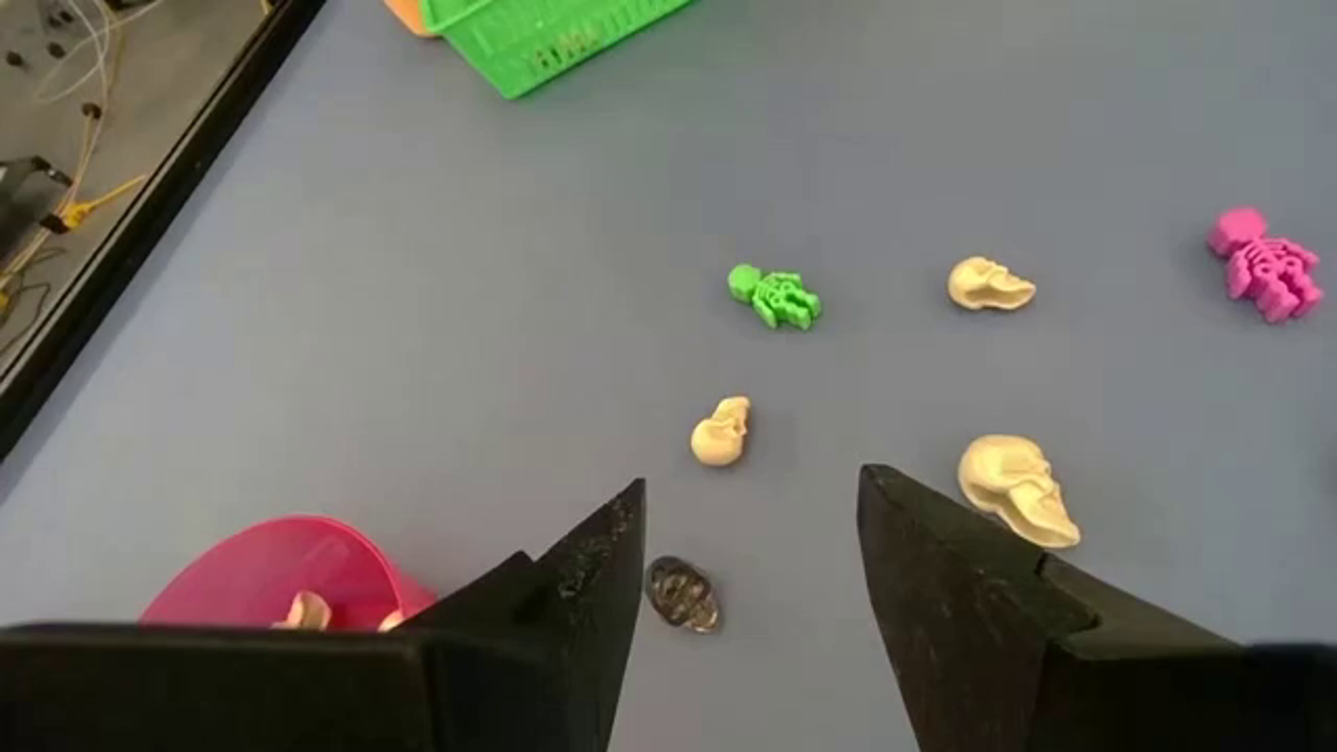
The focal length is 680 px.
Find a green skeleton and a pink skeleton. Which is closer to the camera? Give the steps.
Green skeleton: pixel (778, 295), depth ≈ 23.3 cm
Pink skeleton: pixel (1269, 264), depth ≈ 18.5 cm
Depths: 18.5 < 23.3
Closer to the camera: pink skeleton
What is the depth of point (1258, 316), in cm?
18.9
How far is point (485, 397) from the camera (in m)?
0.268
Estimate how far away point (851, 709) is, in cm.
17.7
